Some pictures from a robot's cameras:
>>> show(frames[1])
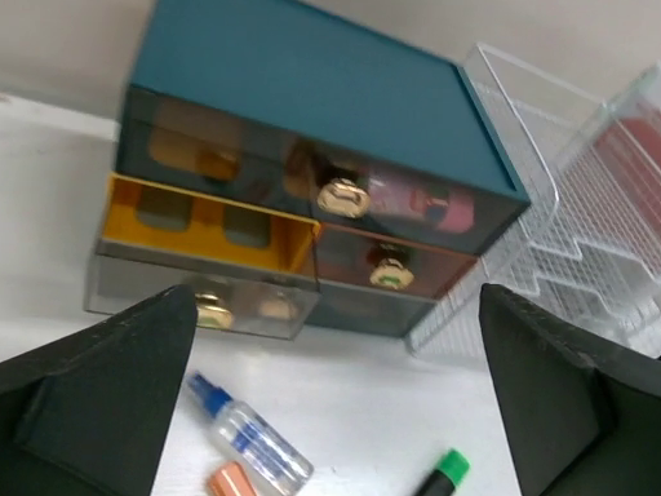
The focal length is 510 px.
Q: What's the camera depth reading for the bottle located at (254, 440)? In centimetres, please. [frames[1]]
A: approximately 42.2 cm
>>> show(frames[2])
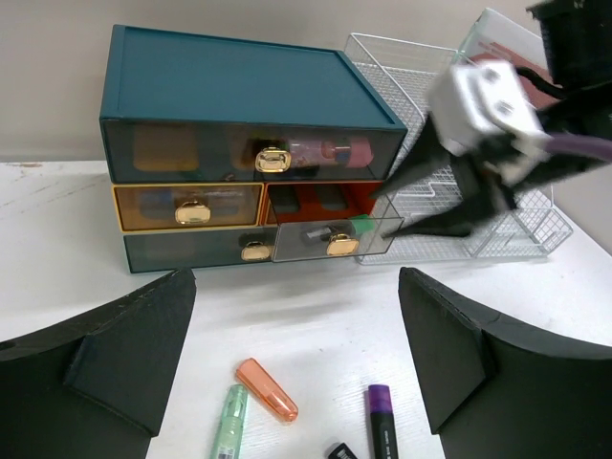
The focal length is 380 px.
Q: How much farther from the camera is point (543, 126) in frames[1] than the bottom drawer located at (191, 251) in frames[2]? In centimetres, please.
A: 20.7 cm
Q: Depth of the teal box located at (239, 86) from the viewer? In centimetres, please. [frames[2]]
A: approximately 42.9 cm
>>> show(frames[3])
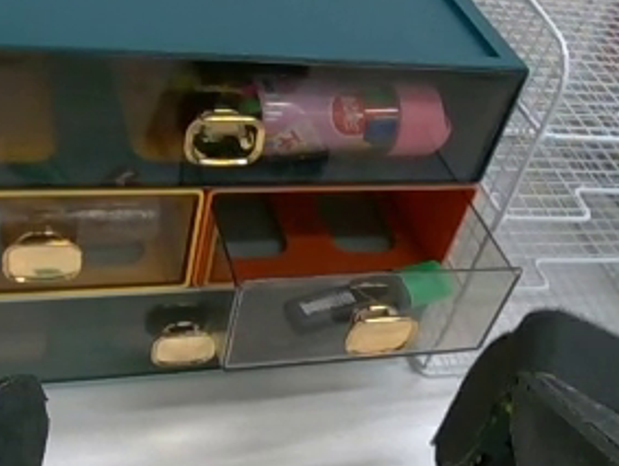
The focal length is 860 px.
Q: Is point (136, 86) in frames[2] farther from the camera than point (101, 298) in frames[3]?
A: no
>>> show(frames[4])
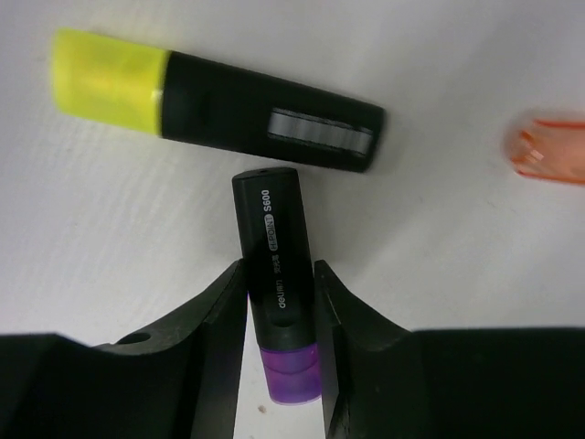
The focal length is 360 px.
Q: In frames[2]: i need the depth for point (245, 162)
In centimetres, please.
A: approximately 41.0 cm
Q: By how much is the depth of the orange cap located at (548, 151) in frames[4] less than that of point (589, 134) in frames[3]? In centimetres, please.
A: 35.0 cm
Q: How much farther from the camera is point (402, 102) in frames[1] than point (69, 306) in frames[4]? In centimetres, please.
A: 28.8 cm
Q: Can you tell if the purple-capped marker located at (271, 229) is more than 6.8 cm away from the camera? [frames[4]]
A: yes
